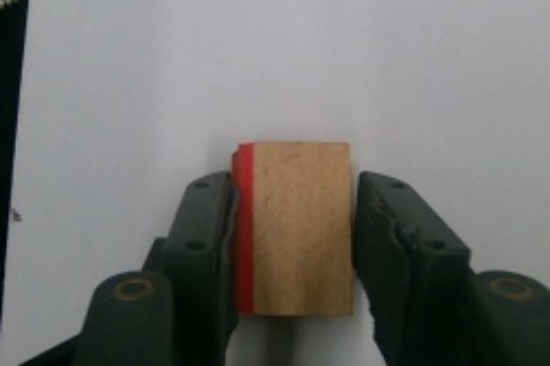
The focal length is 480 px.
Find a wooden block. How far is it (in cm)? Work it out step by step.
Position in the image: (296, 231)
Edges: (292, 143), (292, 314)
Size in pixels = 314 - 143 = 171 px
True size ≈ 3.1 cm
Distance = focal length · true size / size in pixels = 480 · 3.1 / 171 = 8.7 cm
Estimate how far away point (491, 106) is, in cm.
11.4
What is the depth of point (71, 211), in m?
0.12
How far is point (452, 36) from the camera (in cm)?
11.6
